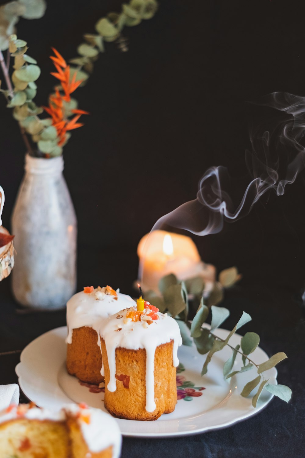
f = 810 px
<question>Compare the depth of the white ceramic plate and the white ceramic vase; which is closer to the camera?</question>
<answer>The white ceramic plate.</answer>
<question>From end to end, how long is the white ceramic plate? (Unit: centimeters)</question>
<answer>24.4 centimetres.</answer>
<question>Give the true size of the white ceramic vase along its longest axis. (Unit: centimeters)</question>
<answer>17.6 centimetres.</answer>
